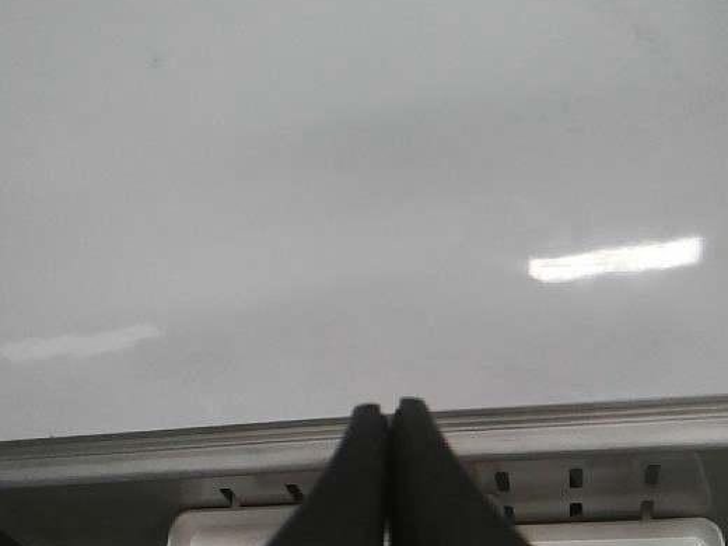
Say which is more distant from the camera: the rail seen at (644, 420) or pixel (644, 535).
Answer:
pixel (644, 535)
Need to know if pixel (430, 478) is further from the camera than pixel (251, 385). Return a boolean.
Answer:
False
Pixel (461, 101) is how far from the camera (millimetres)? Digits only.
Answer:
262
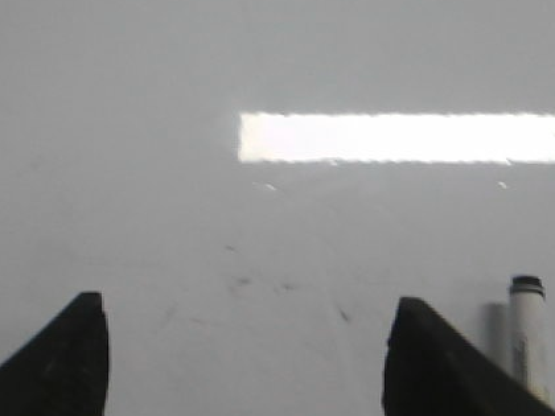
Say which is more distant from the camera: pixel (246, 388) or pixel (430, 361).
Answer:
pixel (246, 388)
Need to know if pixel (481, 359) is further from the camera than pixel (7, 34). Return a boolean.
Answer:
False
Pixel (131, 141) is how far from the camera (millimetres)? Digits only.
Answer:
328
